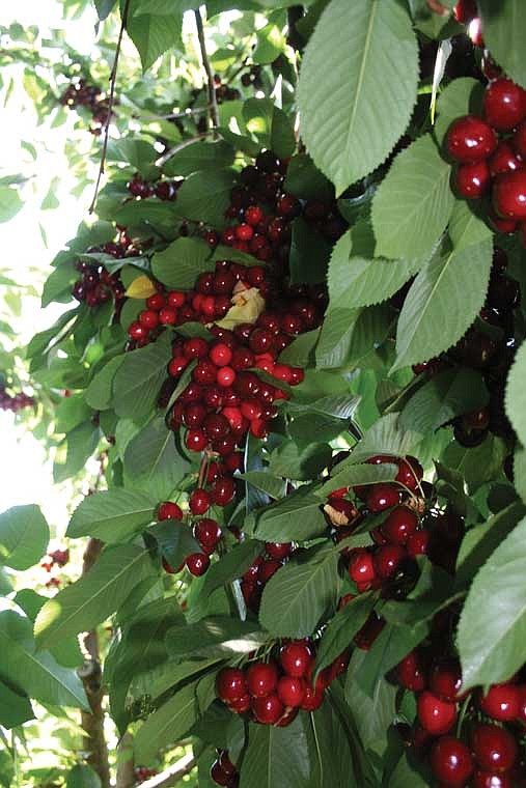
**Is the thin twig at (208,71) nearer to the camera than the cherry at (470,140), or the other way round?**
The cherry, I think.

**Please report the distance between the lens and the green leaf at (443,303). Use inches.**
I'd say 23.6 inches.

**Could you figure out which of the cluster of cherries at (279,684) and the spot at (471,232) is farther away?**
The cluster of cherries at (279,684) is the farther one.

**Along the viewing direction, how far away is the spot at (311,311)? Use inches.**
About 32.7 inches.

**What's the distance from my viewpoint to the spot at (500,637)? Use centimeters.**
It's roughly 50.3 centimeters from the lens.

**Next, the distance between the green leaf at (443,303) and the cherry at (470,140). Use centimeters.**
Around 9.5 centimeters, point to point.

